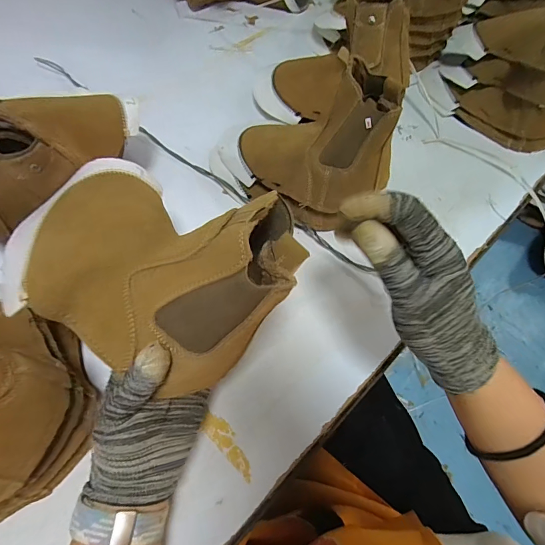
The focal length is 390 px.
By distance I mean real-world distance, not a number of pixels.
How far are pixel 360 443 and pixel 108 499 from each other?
0.364 metres

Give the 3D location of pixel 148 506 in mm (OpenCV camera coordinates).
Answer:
(-91, 172, 283)

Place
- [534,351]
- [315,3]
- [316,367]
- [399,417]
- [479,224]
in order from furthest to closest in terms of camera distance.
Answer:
[534,351]
[315,3]
[399,417]
[479,224]
[316,367]

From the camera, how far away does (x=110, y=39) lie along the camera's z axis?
2.607 feet

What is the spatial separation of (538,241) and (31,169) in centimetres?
153.7

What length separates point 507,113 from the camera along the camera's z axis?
58.3 cm

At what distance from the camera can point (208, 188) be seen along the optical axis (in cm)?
55.1

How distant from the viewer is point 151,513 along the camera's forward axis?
286mm

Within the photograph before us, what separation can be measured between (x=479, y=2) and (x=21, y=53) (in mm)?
882

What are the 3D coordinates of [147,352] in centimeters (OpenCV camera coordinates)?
(-8.3, 5.4, 25.7)

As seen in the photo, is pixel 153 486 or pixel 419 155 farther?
pixel 419 155

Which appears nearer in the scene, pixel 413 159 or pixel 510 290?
pixel 413 159

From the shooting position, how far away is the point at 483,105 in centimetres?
60.6

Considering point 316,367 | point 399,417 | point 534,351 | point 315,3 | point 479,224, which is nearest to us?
point 316,367

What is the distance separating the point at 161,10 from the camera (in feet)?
2.790

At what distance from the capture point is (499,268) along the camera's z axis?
56.25 inches

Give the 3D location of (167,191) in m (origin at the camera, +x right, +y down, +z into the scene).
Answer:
(-0.150, -0.116, 0.549)

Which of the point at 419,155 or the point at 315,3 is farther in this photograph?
the point at 315,3

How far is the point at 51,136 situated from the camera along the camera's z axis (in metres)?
0.424

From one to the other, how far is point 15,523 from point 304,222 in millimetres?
420

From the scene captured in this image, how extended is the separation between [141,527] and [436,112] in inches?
26.55

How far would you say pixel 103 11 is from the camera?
2.804 ft

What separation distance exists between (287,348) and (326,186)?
0.630 feet
